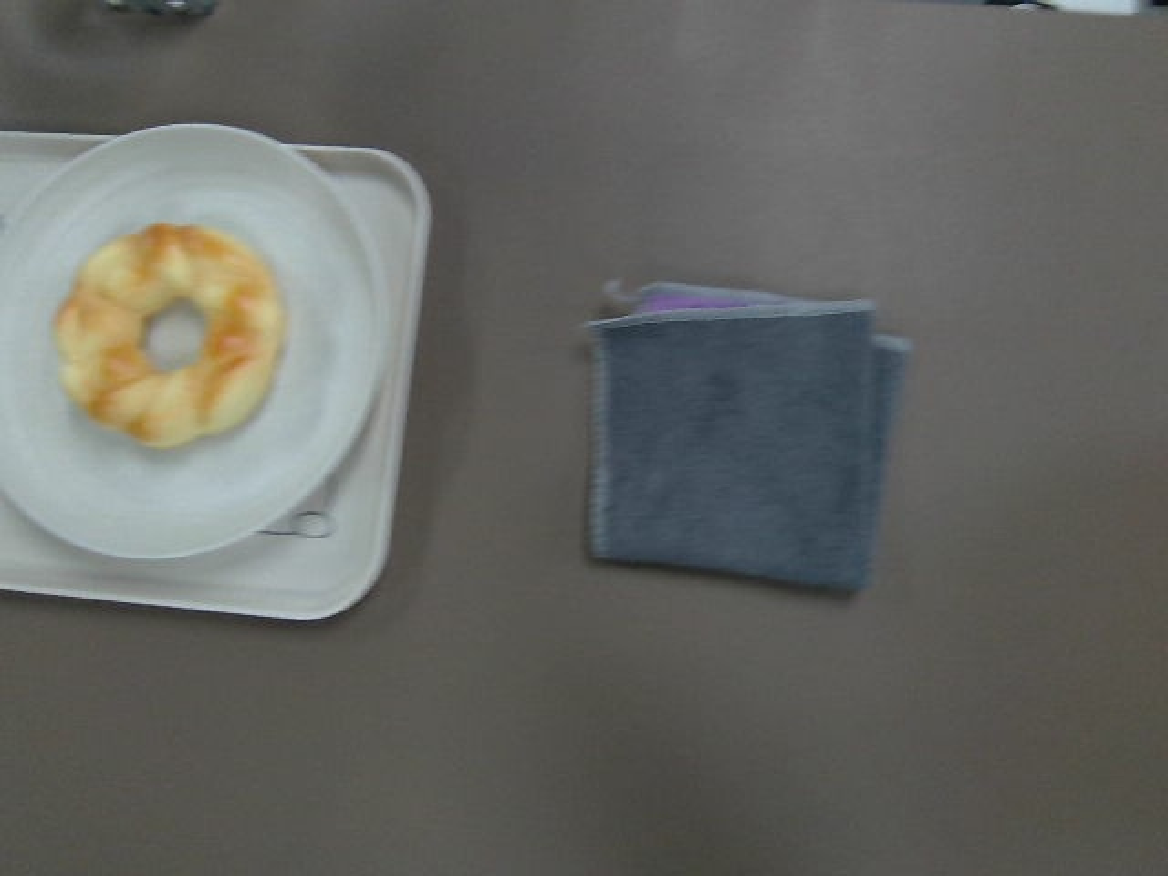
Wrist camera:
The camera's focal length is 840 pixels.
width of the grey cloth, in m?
0.129 m
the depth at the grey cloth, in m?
0.378 m
